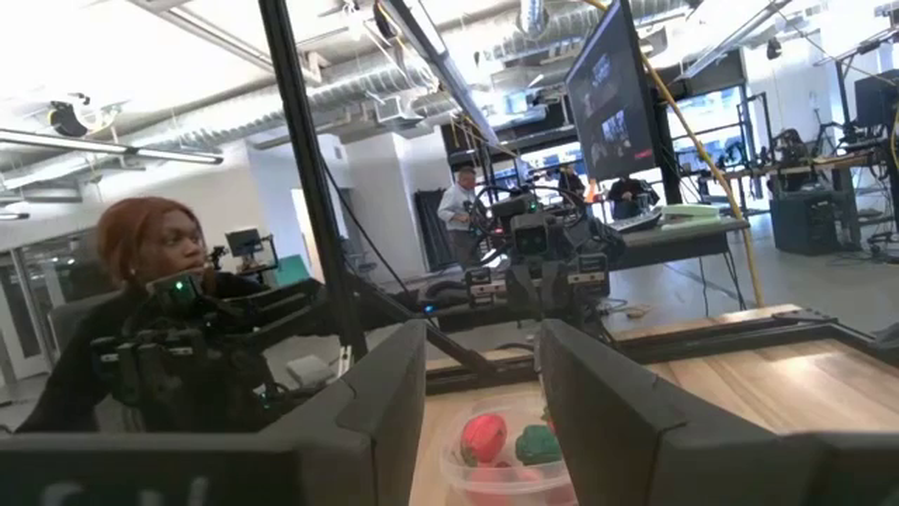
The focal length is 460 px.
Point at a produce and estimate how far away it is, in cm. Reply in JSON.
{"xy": [485, 433], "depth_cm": 48.7}
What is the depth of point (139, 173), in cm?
460.9
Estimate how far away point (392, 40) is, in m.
3.719
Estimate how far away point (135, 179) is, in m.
4.600
